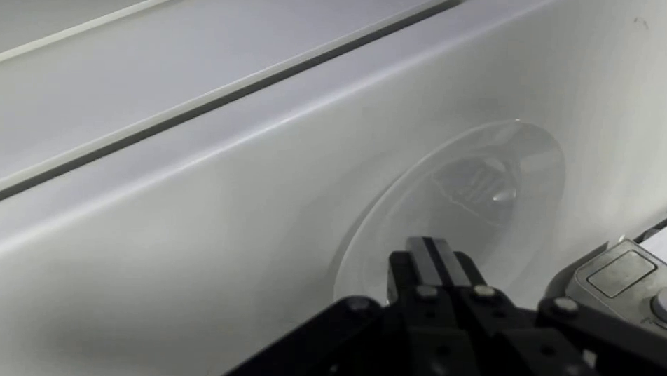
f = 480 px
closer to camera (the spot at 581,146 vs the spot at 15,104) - The spot at 15,104
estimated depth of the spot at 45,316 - 212 mm
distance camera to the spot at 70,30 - 392 mm
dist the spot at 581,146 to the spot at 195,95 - 276 mm
